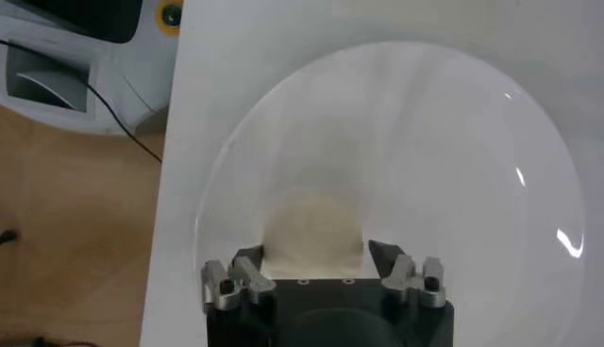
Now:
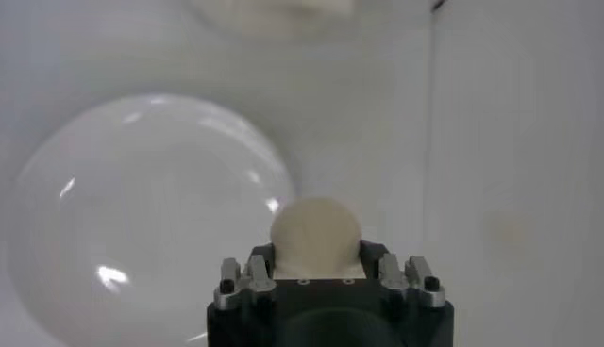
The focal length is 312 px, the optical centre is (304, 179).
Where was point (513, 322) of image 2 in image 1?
out of view
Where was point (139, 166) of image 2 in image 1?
[362, 153]
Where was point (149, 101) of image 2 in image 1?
[396, 56]
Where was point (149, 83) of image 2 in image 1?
[389, 31]
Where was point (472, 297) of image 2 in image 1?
out of view
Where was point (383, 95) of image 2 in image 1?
out of view
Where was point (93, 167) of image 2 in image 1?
[305, 148]
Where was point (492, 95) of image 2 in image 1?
out of view
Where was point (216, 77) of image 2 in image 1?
[480, 29]
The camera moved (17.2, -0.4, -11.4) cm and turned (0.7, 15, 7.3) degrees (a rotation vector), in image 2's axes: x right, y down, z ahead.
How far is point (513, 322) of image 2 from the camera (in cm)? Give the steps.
In image 1: out of view, so can't triangulate
Depth by eye ~ 39.3 cm
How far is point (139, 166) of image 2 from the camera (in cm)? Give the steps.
In image 1: (362, 153)
Lens distortion: small
Corrected for the turn = (362, 153) rotated by (-0.7, -15, -7.3) degrees = (276, 155)
Disparity in x = 276 - 139 = 137 px
Pixels from centre = 276 - 304 = -28 px
Depth = (focal length * move right - pixels from centre * move ahead) / disparity = (312 * 17.2 - (-28) * (-11.4)) / 137 = (5366.4 - 319.2) / 137 = 5047.2 / 137 = 36.8 cm
